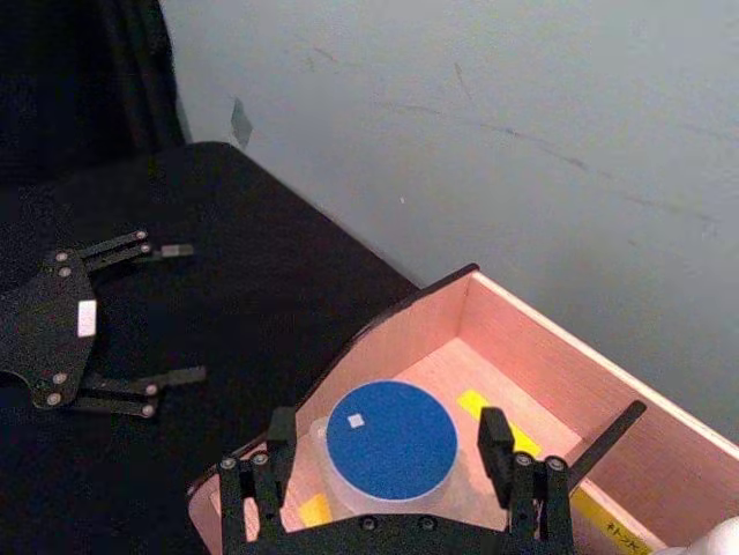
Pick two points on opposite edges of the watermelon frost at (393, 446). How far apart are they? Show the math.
Actual span: about 5.0 cm
Edge pixels: (327, 448), (457, 446)
Span in pixels = sqrt((457 - 327)^2 + (448 - 446)^2) = 130 px
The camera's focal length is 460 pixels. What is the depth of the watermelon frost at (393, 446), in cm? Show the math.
Depth = focal length * actual span / span in pixels = 460 * 5.0 / 130 = 17.7 cm
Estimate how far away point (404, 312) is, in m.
0.240
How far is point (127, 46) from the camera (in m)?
0.722
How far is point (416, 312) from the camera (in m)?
0.248
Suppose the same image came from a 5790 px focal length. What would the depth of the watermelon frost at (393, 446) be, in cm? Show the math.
Depth = focal length * actual span / span in pixels = 5790 * 5.0 / 130 = 222.7 cm
